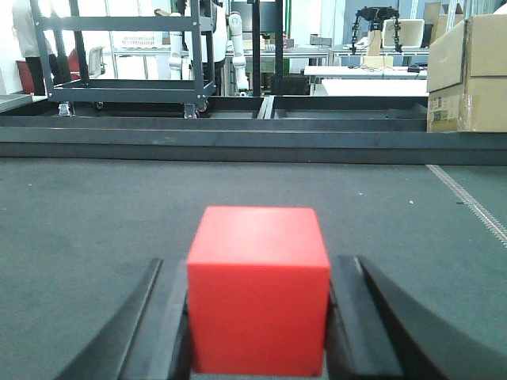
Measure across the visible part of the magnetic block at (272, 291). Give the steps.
Physical span: about 3.2 cm
Edge pixels: (188, 288), (328, 293)
Span in pixels = sqrt((328 - 188)^2 + (293 - 288)^2) = 140 px
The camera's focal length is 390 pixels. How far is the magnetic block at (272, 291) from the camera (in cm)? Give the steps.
Distance = focal length * physical span / span in pixels = 390 * 3.2 / 140 = 8.9 cm
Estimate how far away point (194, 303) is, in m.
0.09
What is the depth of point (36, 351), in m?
0.42
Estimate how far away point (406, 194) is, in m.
0.78
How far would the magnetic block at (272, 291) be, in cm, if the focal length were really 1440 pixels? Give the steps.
Distance = focal length * physical span / span in pixels = 1440 * 3.2 / 140 = 32.9 cm
